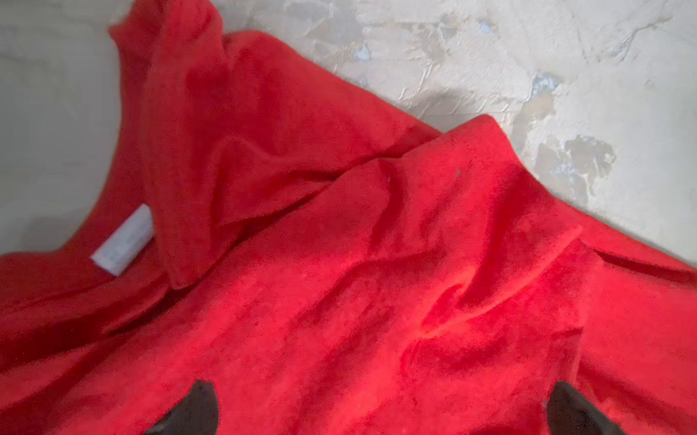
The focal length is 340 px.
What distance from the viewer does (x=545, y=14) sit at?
194mm

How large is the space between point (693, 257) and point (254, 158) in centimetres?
28.7

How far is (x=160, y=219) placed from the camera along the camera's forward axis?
0.492 feet

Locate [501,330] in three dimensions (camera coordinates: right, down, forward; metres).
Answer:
(0.079, 0.054, 0.168)

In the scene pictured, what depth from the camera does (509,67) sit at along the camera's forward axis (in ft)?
0.619

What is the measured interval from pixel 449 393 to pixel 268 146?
0.462ft

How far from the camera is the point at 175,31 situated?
0.151 meters

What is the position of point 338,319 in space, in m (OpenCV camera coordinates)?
(-0.004, 0.043, 0.158)

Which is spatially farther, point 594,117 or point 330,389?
point 594,117

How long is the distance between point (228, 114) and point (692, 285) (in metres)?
0.295

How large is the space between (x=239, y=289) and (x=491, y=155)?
131mm

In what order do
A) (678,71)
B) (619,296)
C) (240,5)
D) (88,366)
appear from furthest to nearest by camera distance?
(678,71) → (619,296) → (240,5) → (88,366)

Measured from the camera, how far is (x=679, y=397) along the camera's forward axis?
0.649ft

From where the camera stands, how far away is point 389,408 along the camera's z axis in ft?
0.533

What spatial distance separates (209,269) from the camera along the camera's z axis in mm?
155

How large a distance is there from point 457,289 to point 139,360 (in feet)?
0.443

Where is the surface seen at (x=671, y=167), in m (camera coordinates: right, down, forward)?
(0.221, -0.032, 0.207)

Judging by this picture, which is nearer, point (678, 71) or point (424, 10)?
point (424, 10)

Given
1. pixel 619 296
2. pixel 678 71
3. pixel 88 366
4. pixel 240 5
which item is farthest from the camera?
pixel 678 71

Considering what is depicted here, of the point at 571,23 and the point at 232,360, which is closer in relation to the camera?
the point at 232,360

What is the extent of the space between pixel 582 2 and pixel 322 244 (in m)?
0.219

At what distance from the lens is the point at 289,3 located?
0.557ft

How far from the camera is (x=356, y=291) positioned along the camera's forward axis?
159 mm
